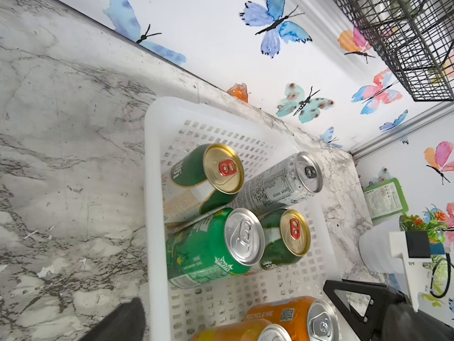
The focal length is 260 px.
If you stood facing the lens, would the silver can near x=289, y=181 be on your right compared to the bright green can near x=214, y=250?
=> no
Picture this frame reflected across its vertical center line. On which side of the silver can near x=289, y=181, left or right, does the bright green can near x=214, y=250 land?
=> right
